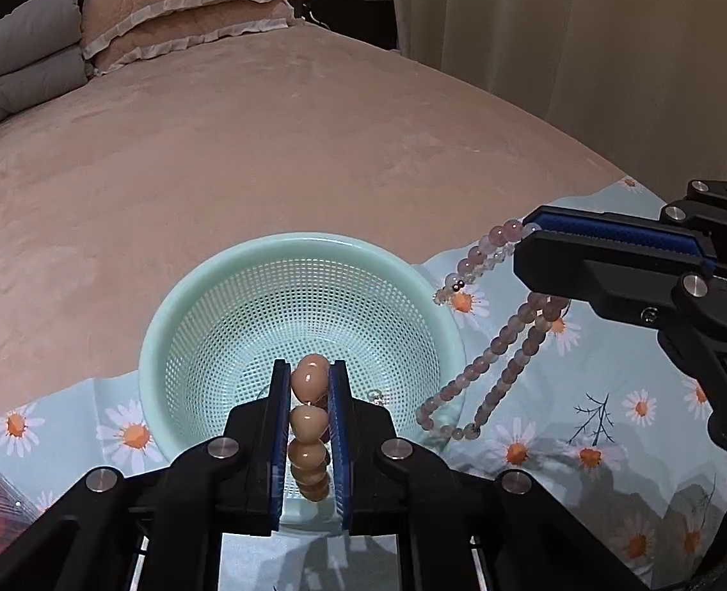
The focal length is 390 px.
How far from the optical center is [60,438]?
0.767 ft

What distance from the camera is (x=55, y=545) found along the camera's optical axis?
42 mm

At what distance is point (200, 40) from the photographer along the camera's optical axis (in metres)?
0.957

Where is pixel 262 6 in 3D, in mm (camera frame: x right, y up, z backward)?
(-289, 918, -975)

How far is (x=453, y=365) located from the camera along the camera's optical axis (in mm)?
243

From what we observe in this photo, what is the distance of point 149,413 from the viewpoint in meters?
0.200

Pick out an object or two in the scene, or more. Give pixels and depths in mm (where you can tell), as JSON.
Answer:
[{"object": "daisy-print cloth", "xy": [596, 435], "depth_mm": 287}, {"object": "basket", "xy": [301, 307], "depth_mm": 337}, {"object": "pale pink bead necklace", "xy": [500, 358]}, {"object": "pink bedspread", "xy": [212, 166], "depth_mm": 491}]

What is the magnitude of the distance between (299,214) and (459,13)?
1.252 m

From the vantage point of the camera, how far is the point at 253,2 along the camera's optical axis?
957 mm

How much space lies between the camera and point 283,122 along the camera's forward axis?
22.70 inches

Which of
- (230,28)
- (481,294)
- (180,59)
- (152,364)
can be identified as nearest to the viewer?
(152,364)

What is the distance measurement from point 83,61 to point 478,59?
1337 mm

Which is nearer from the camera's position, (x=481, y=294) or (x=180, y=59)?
(x=481, y=294)

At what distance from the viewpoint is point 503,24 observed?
1041mm

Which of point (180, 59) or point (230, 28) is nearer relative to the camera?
point (180, 59)

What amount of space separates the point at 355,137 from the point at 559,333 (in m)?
0.392

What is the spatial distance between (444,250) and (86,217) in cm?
44.5

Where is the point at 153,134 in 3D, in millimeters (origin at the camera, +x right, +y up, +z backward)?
(-347, 271, -554)
